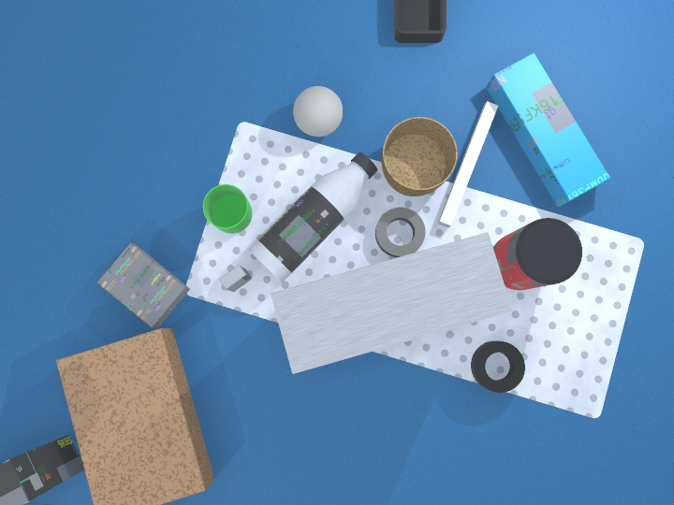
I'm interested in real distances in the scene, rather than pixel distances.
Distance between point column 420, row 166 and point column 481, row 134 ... 3.1 inches
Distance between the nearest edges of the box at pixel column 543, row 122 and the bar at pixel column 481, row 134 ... 0.2 inches
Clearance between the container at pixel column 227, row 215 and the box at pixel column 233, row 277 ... 1.7 inches
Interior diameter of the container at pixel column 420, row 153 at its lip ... 3.1 inches
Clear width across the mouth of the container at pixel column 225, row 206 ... 1.8 inches
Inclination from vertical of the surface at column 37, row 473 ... 0°
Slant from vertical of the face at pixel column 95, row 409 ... 90°
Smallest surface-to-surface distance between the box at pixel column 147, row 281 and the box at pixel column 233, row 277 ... 1.7 inches
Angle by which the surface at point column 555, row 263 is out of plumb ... 90°
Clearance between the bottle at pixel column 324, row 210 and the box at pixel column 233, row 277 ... 0.7 inches
